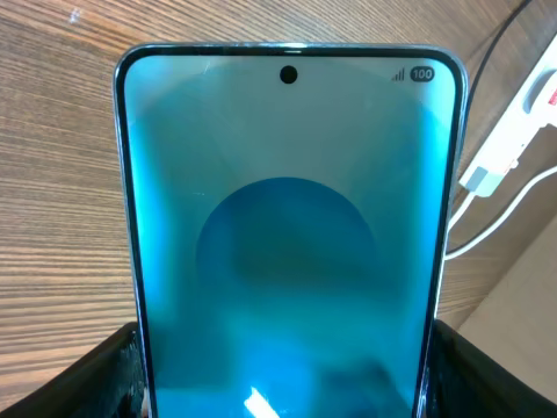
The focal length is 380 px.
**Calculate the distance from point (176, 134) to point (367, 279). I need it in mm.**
51 millimetres.

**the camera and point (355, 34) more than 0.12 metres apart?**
Yes.

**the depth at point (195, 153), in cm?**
7.5 centimetres.

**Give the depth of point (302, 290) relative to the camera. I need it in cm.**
8.4 centimetres.

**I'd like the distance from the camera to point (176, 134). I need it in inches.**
2.9 inches.

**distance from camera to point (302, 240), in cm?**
8.1 centimetres.

